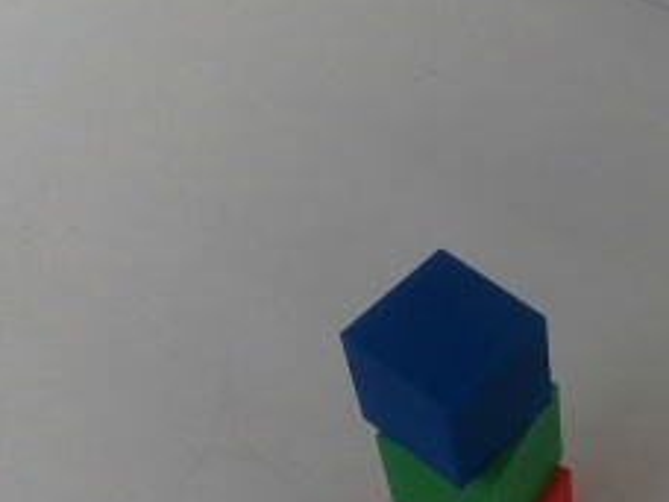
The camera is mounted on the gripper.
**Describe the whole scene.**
A blue cube sits on a green block near the bottom of the picture, with part of a red block showing beneath. The rest of the view is a plain, light grey surface with a few faint marks.

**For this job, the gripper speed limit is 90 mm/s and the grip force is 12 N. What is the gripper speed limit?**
The gripper speed limit is 90 mm/s.

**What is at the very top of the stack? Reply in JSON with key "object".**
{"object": "blue cube"}

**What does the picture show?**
A stack of colored blocks on a plain grey surface, with a blue one on top of a green one and a bit of red below.

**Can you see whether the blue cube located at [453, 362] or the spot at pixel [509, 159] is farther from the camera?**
The spot at pixel [509, 159]

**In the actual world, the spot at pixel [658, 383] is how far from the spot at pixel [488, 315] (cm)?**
18.0 centimeters

